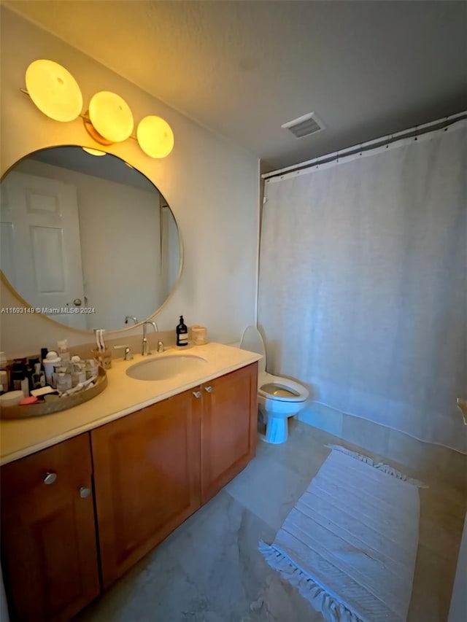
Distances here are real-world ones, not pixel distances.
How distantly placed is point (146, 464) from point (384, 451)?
5.59 feet

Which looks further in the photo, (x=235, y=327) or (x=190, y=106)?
(x=235, y=327)

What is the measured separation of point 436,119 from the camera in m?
1.60

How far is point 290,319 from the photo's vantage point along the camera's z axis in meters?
2.21

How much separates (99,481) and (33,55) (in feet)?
5.54

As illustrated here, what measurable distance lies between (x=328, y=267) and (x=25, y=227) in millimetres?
1831

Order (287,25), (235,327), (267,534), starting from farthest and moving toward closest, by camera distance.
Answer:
(235,327) → (267,534) → (287,25)

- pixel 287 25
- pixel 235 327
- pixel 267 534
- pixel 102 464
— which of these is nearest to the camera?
pixel 102 464

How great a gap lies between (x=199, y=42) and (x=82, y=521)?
1.93 meters

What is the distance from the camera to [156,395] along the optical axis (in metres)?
1.02

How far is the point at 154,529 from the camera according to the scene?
1.11 metres

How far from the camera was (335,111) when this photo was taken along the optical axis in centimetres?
156

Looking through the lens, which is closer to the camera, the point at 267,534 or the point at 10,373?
the point at 10,373

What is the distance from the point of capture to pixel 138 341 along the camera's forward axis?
1507 millimetres

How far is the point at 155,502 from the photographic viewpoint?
1.09m

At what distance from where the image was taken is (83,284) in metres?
1.29

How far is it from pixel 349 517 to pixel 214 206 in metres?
2.07

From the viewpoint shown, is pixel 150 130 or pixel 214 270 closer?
pixel 150 130

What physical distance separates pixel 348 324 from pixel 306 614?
1523mm

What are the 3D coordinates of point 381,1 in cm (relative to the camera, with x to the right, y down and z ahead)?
(54, -114, 95)

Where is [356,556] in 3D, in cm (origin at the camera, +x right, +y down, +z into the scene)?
(57, 113, 119)

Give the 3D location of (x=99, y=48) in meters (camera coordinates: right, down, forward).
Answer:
(-0.61, -1.19, 1.17)

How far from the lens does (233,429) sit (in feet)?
4.80
